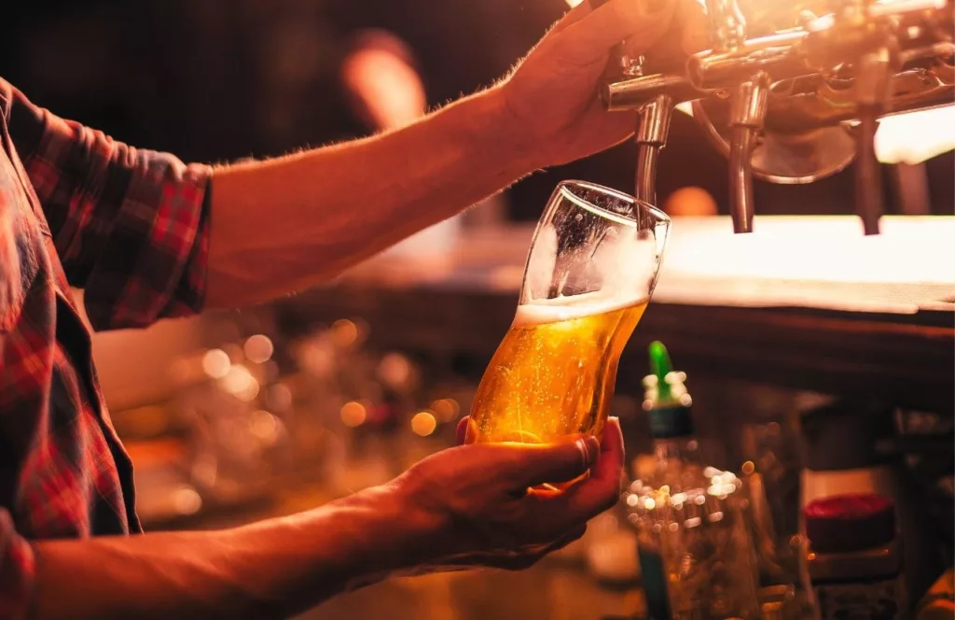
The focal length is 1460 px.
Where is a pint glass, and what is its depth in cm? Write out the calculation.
Pixel: (571, 317)
Opposite edges: (518, 441), (625, 194)
Apparent size = √((625 - 518)² + (441 - 194)²) = 269 px
Real size ≈ 16.5 cm
Depth = focal length × real size / apparent size = 1460 × 16.5 / 269 = 89.6 cm
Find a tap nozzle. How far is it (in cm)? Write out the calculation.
Pixel: (867, 136)
Opposite edges: (867, 233), (875, 51)
Apparent size = √((875 - 867)² + (233 - 51)²) = 182 px
Real size ≈ 9.7 cm
Depth = focal length × real size / apparent size = 1460 × 9.7 / 182 = 77.8 cm
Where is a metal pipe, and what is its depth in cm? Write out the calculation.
Pixel: (743, 147)
Opposite edges: (738, 232), (753, 77)
Apparent size = √((753 - 738)² + (232 - 77)²) = 156 px
Real size ≈ 9.0 cm
Depth = focal length × real size / apparent size = 1460 × 9.0 / 156 = 84.2 cm
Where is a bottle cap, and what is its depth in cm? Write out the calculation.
Pixel: (667, 397)
Opposite edges: (657, 341), (674, 436)
Apparent size = √((674 - 657)² + (436 - 341)²) = 97 px
Real size ≈ 7.2 cm
Depth = focal length × real size / apparent size = 1460 × 7.2 / 97 = 108.4 cm
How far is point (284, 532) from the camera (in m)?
0.87
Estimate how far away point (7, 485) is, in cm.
89.4
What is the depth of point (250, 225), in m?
1.22
